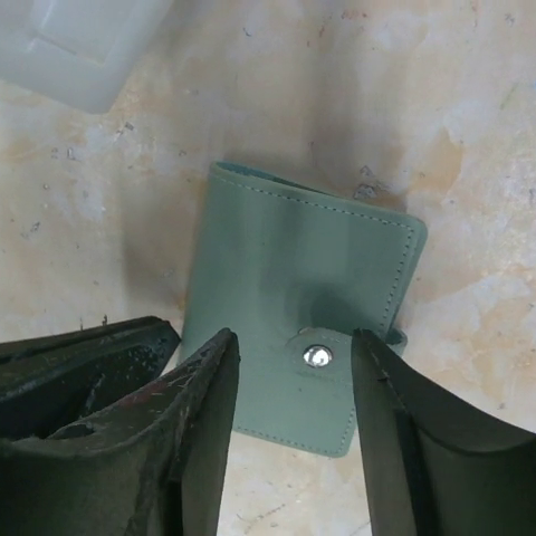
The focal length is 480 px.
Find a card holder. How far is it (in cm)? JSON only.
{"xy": [307, 254], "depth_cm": 16.4}
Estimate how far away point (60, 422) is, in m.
0.149
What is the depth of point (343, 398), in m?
0.183
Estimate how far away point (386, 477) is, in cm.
10.2
